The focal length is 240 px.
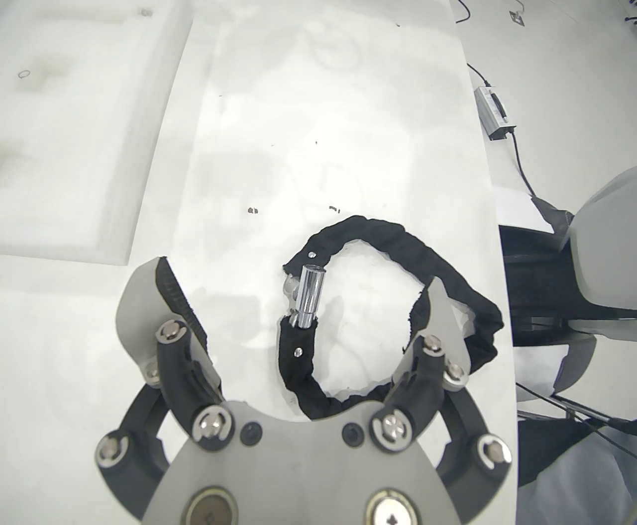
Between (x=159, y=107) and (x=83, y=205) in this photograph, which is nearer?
(x=83, y=205)

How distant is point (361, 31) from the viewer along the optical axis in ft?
0.999

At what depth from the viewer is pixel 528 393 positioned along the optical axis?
523 mm

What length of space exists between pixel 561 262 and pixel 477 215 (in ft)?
1.834

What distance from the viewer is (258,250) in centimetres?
21.9

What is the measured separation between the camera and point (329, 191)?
24.5cm

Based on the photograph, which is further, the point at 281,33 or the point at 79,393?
the point at 281,33

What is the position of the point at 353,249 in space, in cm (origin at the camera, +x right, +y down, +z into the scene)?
(4.8, -1.6, 23.6)

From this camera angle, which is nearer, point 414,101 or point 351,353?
point 351,353

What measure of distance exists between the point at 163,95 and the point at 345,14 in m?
0.279

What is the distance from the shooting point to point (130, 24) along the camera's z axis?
209 millimetres

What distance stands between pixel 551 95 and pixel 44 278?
2.473 metres

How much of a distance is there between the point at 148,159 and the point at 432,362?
10.42 inches

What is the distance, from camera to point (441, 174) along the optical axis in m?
0.279

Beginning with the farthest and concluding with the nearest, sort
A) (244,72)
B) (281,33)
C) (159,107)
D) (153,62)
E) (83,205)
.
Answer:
(281,33), (244,72), (159,107), (153,62), (83,205)

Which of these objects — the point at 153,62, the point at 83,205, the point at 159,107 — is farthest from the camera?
the point at 159,107

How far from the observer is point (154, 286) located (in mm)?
89

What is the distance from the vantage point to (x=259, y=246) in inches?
8.65

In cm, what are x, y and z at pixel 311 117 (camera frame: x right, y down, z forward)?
(0.7, -16.6, 26.0)

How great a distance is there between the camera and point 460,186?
0.281 meters

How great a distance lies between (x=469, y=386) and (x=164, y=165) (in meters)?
0.366

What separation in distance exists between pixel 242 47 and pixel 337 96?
12.3 cm

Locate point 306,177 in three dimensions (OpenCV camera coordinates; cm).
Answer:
(0.2, -9.1, 24.4)
